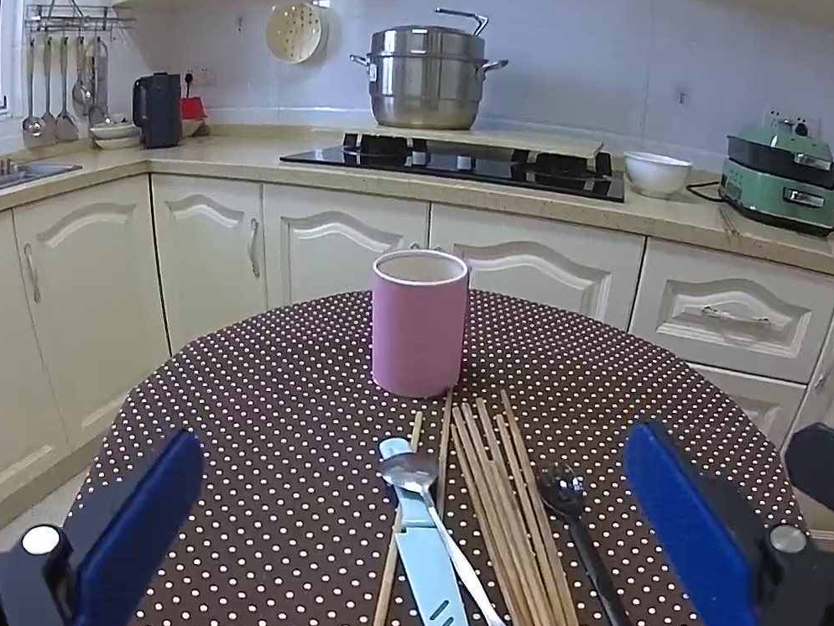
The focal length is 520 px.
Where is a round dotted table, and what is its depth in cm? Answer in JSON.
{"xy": [258, 477], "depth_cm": 33.6}
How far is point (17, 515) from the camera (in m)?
0.937
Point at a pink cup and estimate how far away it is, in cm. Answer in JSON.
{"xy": [418, 325], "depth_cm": 42.1}
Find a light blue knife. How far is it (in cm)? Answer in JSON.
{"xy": [428, 578], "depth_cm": 25.5}
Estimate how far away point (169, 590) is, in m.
0.233
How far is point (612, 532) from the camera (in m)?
0.295
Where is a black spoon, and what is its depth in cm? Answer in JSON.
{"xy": [583, 545], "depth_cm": 28.3}
